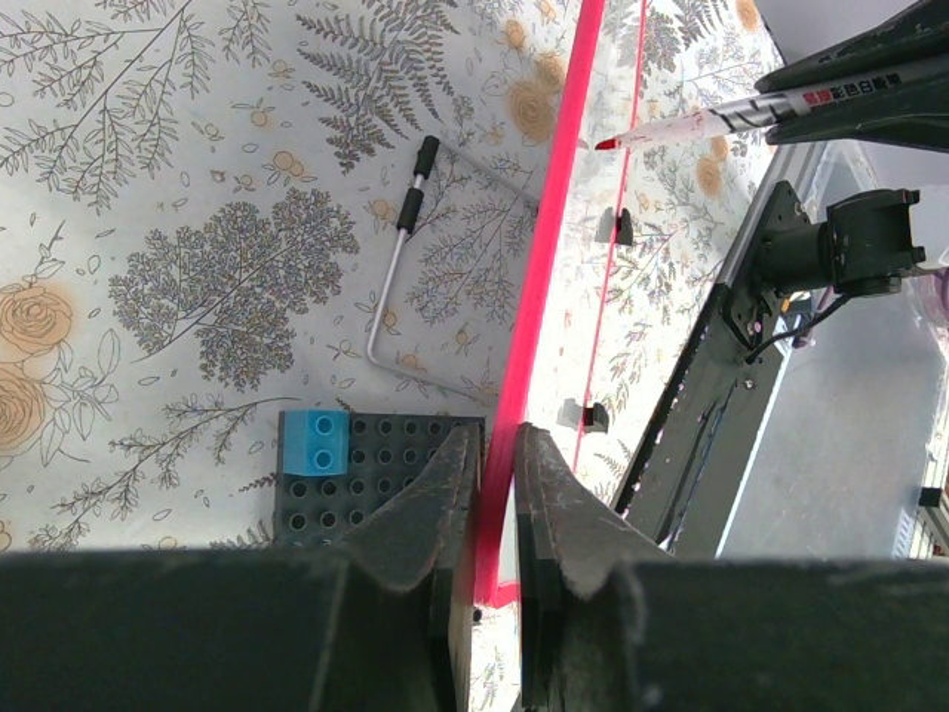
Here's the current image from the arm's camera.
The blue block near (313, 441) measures 3 centimetres across.
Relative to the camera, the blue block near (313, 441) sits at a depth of 32 centimetres.
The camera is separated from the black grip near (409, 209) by 38 centimetres.
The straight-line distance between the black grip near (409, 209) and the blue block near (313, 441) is 15 centimetres.
